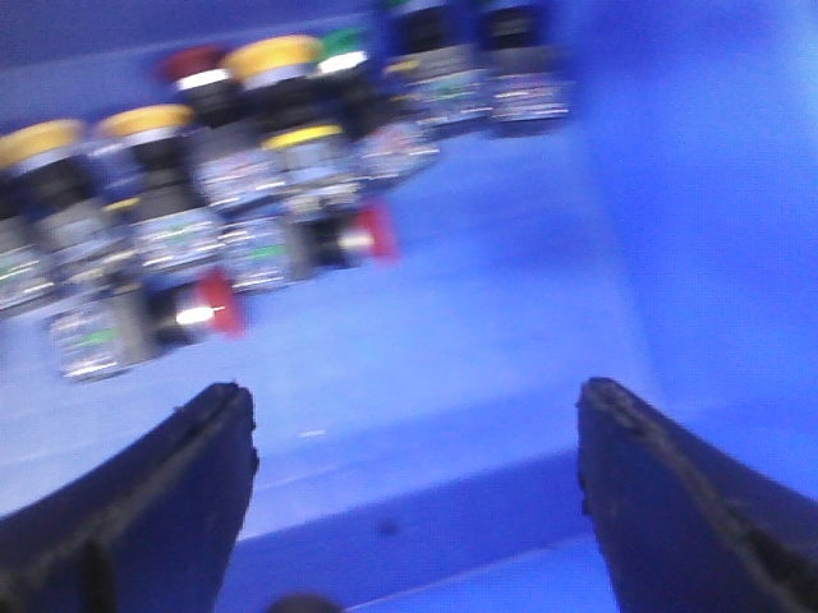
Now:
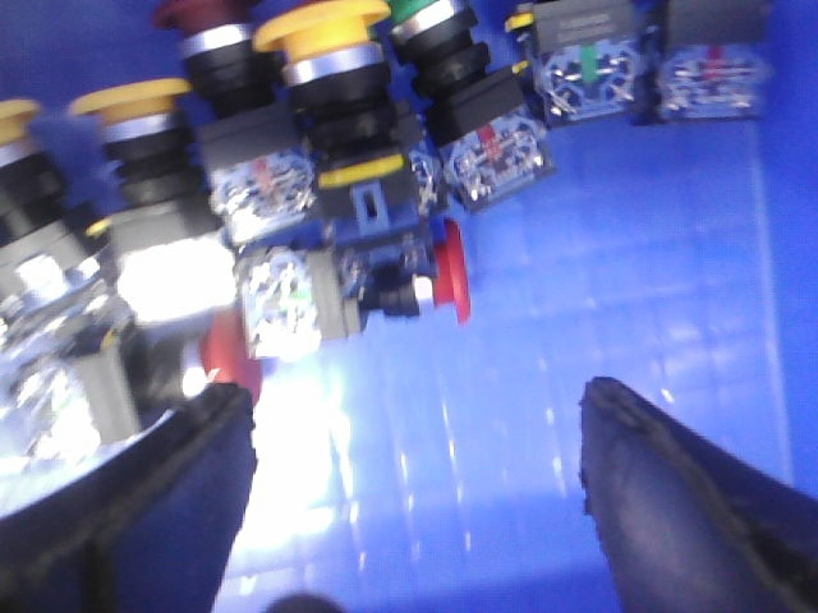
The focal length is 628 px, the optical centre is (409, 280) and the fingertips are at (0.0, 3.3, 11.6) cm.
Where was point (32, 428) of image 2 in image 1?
[68, 350]
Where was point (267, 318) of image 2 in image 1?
[247, 266]
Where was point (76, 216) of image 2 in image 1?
[105, 196]
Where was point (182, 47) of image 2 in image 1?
[177, 85]
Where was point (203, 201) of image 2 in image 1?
[199, 184]
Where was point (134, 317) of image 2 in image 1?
[147, 271]
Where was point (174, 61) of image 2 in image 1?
[173, 95]
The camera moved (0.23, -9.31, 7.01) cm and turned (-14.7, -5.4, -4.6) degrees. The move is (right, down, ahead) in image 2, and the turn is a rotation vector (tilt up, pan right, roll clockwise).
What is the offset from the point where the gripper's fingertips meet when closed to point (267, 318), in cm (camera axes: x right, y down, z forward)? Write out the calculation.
In image 1: (247, 266)
Lens distortion: small
Without the rotation = (247, 266) rotated by (14.7, 5.4, 4.6) degrees = (312, 91)
Shift in y = 91 - 318 = -227 px
Pixels from centre = 91 - 280 = -189 px
Depth = (focal length * move down - pixels from centre * move ahead) / shift = (628 * (-9.31) - (-189) * 7.01) / (-227) = (-5846.68 - (-1324.89)) / (-227) = -4521.79 / (-227) = 19.9 cm
Right of the camera = (x - centre x) * depth / focal length = (267 - 409) * 19.9 / 628 = -4.5 cm
Down from the camera = (y - centre y) * depth / focal length = (318 - 280) * 19.9 / 628 = 1.2 cm
From the fingertips = (right, down, depth) - fingertips = (-4.5, 1.2, 19.9) - (0.0, 3.3, 11.6) = (-4.5, -2.1, 8.3) cm
Would closing now pinch that exact spot? no
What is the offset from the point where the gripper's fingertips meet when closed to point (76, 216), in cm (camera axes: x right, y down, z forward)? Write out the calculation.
In image 1: (105, 196)
Lens distortion: small
Without the rotation = (105, 196) rotated by (14.7, 5.4, 4.6) degrees = (170, 6)
Shift in y = 6 - 216 = -210 px
Pixels from centre = 6 - 280 = -274 px
Depth = (focal length * move down - pixels from centre * move ahead) / shift = (628 * (-9.31) - (-274) * 7.01) / (-210) = (-5846.68 - (-1920.74)) / (-210) = -3925.94 / (-210) = 18.7 cm
Right of the camera = (x - centre x) * depth / focal length = (76 - 409) * 18.7 / 628 = -9.9 cm
Down from the camera = (y - centre y) * depth / focal length = (216 - 280) * 18.7 / 628 = -1.9 cm
From the fingertips = (right, down, depth) - fingertips = (-9.9, -1.9, 18.7) - (0.0, 3.3, 11.6) = (-9.9, -5.2, 7.1) cm
Would closing now pinch that exact spot? no
